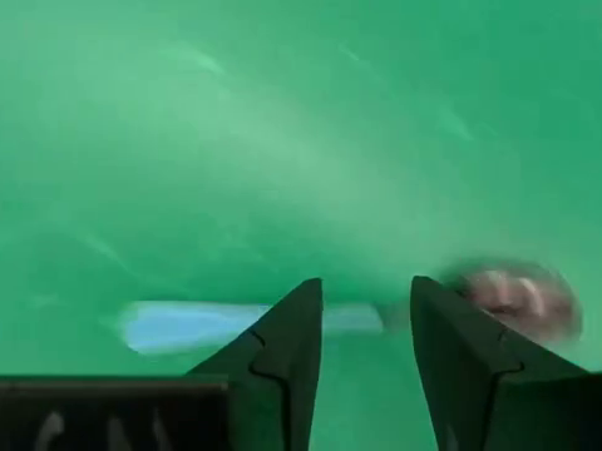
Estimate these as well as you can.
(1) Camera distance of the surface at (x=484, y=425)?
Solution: Roughly 6.5cm from the viewpoint.
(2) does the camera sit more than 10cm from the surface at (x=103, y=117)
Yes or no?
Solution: Yes
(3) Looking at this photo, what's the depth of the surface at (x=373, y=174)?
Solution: About 18.9cm.
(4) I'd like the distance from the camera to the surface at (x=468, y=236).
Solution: It's 18.9cm away.
